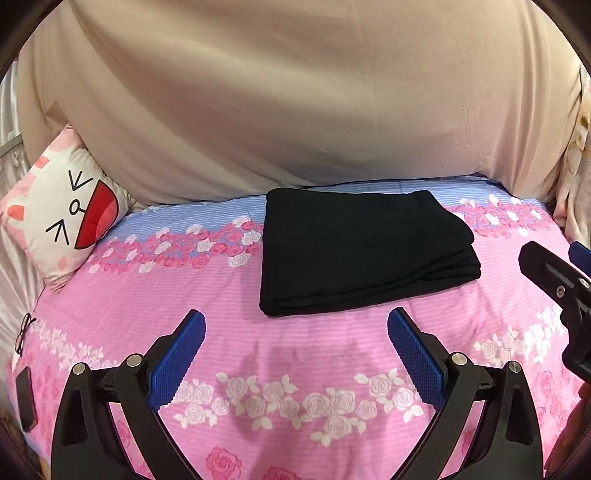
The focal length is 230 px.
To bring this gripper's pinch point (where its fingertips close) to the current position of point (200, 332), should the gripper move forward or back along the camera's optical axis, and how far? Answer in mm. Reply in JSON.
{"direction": "back", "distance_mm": 23}

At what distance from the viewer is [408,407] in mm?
155

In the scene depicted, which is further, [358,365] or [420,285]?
[420,285]

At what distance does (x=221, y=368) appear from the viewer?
214 mm

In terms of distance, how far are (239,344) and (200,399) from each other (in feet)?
0.263

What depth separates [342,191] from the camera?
450mm

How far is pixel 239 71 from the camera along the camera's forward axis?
0.795 ft

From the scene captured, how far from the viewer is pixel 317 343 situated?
229 mm

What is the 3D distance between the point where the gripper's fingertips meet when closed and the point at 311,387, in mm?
117

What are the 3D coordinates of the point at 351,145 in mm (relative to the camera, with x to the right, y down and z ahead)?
(89, -168, 342)

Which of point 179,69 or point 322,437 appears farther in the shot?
point 179,69

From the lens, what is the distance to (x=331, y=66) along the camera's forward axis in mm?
237

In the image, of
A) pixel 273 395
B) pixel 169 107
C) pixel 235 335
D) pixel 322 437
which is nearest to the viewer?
pixel 322 437

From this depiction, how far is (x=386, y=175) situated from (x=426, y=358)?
0.413 meters

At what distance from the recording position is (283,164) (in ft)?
1.312

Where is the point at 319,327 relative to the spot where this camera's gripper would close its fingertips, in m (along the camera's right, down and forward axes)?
(0.025, 0.055, 0.113)

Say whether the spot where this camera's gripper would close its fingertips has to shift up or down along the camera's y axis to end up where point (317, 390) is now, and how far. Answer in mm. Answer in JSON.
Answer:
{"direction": "down", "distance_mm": 101}

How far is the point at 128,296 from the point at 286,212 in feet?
1.032

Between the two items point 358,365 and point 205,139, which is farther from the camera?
point 205,139

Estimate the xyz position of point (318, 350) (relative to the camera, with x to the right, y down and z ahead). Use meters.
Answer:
(0.023, 0.107, 0.222)

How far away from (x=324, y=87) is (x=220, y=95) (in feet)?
0.500

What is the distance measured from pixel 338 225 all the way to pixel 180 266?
267 millimetres

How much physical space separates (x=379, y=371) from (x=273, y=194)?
347 millimetres

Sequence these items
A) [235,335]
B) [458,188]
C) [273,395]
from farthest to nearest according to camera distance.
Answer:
[458,188]
[235,335]
[273,395]

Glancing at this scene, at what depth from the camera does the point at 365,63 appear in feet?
0.748

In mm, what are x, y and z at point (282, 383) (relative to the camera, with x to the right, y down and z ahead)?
(-14, 134, 197)

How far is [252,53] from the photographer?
224 mm
